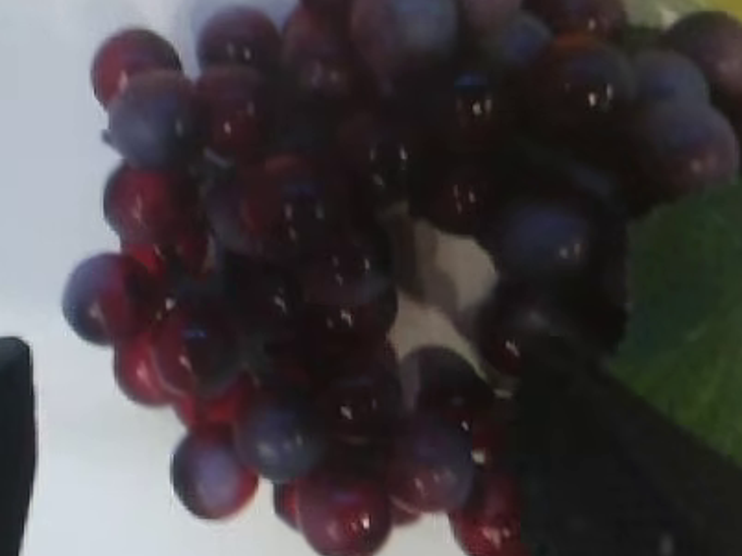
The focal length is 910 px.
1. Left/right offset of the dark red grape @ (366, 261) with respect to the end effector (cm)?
Looks like 1.7 centimetres to the right.
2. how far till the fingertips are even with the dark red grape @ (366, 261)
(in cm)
Close to 4.5 centimetres.
